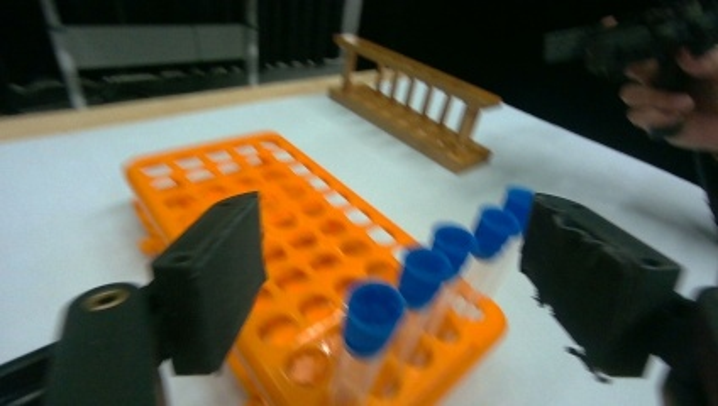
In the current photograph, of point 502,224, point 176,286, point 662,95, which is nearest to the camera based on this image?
point 176,286

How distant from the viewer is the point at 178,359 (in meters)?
0.067

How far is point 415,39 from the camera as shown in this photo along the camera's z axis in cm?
139.4

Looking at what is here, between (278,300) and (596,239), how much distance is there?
14.5 centimetres

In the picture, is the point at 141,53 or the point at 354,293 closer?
the point at 354,293

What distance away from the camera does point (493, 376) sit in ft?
0.725

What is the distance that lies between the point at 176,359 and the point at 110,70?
2.259 metres

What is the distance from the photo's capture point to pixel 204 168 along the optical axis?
26.5cm

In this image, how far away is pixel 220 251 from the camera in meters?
0.071

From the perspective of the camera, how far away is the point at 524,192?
166 millimetres

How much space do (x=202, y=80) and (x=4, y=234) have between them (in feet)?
6.881

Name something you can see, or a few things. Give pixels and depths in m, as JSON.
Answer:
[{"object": "blue-capped tubes", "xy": [424, 274], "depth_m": 0.117}]

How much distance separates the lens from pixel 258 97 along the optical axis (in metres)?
0.551

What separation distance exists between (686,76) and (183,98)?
56.2 centimetres

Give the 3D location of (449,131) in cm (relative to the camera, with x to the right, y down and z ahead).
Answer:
(11.6, -9.3, 47.1)

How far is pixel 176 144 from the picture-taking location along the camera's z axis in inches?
14.76

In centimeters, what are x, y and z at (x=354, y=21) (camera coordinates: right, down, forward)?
(-3.3, -136.1, 272.9)
